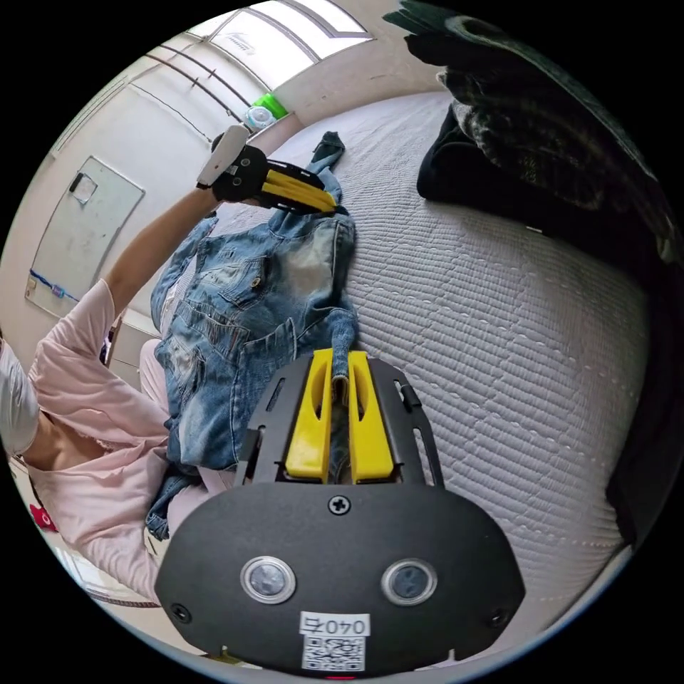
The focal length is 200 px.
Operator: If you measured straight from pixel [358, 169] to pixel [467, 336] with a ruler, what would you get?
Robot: 0.432 m.
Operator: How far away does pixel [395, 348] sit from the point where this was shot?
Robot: 0.173 m.
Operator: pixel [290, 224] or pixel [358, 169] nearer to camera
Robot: Pixel [290, 224].
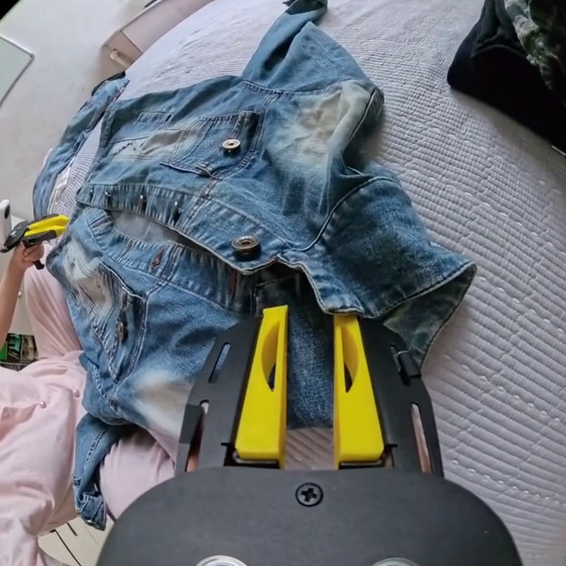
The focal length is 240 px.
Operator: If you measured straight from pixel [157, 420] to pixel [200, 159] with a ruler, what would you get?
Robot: 0.289 m.
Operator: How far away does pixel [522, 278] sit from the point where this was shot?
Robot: 0.129 m.
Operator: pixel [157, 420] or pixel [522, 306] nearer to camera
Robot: Pixel [522, 306].
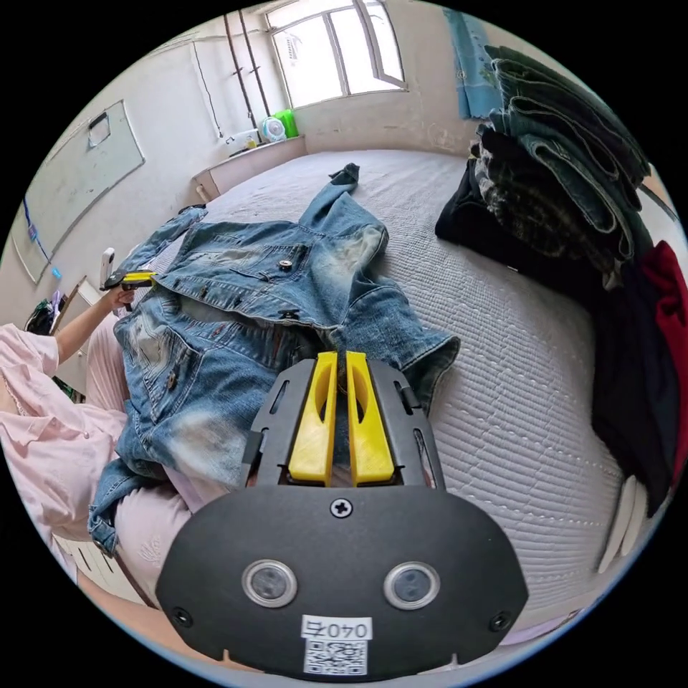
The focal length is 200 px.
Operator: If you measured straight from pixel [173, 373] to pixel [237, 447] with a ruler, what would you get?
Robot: 0.139 m.
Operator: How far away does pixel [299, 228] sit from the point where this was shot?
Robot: 0.365 m.
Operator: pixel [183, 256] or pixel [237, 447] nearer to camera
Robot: Pixel [237, 447].
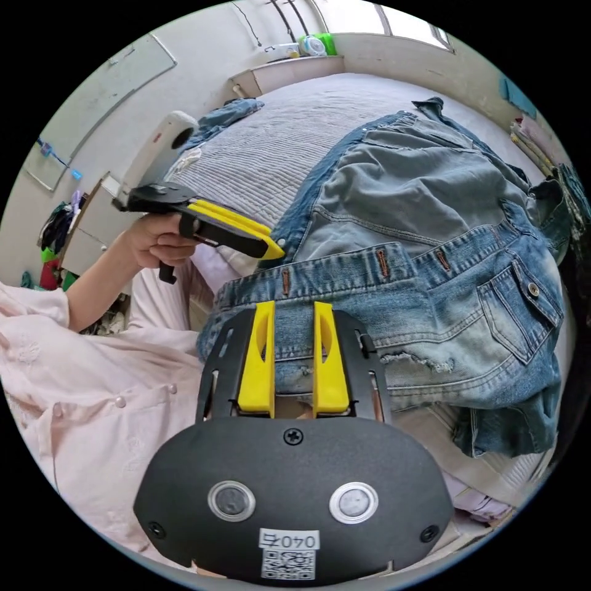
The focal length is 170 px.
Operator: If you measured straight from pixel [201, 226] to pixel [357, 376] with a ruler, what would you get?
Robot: 0.158 m.
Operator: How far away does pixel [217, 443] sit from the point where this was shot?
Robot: 0.040 m.
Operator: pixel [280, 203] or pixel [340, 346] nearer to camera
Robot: Pixel [340, 346].
